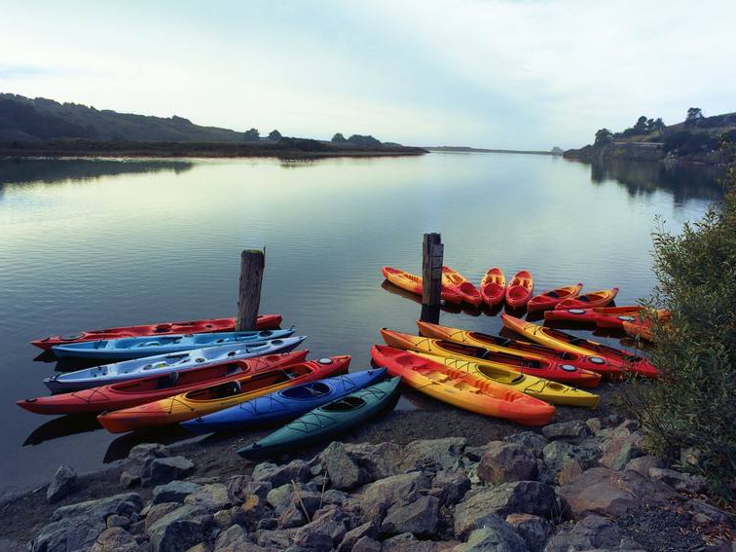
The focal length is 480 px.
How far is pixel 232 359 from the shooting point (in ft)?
42.5

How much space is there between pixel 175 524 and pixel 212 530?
501 mm

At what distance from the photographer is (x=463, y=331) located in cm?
1531

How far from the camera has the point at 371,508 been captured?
246 inches

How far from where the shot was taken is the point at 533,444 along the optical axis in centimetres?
892

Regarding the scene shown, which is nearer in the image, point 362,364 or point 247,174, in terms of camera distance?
point 362,364

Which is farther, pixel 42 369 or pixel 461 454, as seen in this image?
pixel 42 369

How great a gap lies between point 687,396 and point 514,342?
7.73 m

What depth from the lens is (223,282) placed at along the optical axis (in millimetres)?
21387

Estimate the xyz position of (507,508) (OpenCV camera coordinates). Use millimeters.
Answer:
(1657, 2762, 5700)

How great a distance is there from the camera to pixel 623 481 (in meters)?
5.91

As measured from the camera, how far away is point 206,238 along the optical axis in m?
29.5

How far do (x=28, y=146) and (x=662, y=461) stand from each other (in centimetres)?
9439

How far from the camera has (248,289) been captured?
14.9 m

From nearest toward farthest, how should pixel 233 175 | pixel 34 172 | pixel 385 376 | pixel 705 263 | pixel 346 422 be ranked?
pixel 705 263
pixel 346 422
pixel 385 376
pixel 34 172
pixel 233 175

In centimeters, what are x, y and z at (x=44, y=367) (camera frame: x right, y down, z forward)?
(-935, 265, 1390)

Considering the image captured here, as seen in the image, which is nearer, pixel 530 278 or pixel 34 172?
pixel 530 278

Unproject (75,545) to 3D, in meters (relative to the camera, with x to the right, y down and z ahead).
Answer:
(-3.91, 3.61, 6.43)

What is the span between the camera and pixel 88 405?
11.1 meters

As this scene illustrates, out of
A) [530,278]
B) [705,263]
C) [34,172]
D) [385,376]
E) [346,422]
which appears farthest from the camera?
[34,172]

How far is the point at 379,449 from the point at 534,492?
11.2 feet

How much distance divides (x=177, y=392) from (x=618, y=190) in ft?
226

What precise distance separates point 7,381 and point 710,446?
51.9 ft
